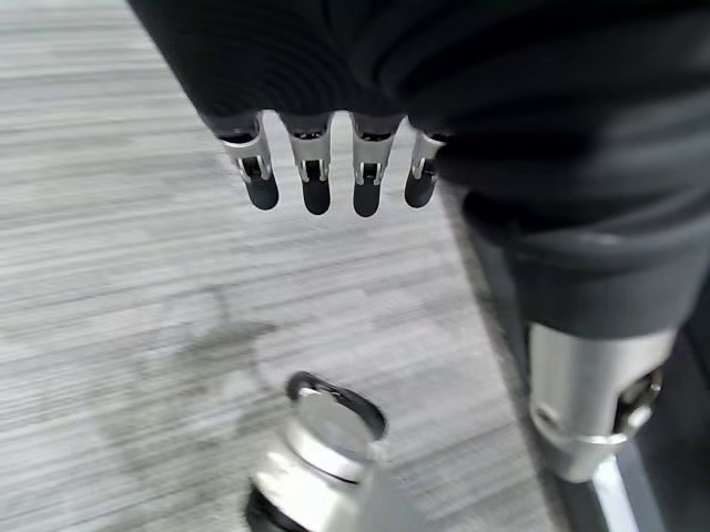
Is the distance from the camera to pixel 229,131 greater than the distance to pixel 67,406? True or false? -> False.
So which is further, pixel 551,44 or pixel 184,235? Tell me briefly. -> Pixel 184,235.
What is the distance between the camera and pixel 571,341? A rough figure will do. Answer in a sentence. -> I'd estimate 6 cm.
